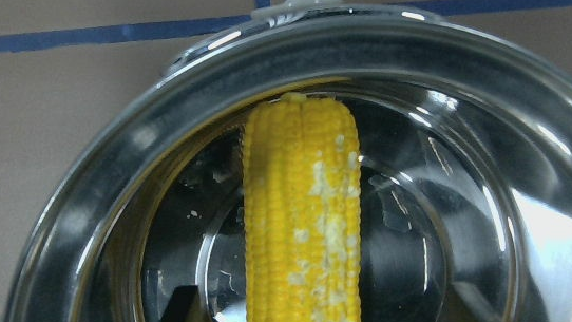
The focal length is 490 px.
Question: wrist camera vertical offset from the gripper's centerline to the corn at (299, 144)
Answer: Up by 0.046 m

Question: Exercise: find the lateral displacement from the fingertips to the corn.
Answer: Left by 0.006 m

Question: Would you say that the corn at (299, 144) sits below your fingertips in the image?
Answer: No

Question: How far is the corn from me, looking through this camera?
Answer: About 0.198 m

